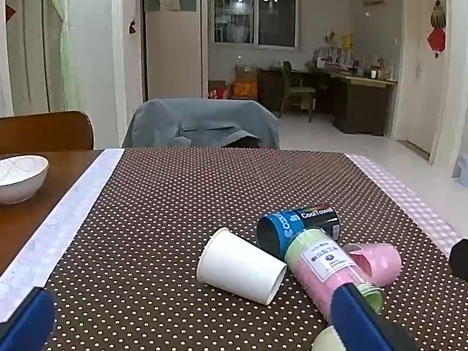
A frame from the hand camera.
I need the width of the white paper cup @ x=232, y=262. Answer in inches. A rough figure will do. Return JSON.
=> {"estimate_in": 2}
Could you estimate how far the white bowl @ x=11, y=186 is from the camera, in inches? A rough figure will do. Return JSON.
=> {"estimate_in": 22}
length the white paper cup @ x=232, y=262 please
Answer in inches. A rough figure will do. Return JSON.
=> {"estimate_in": 4}
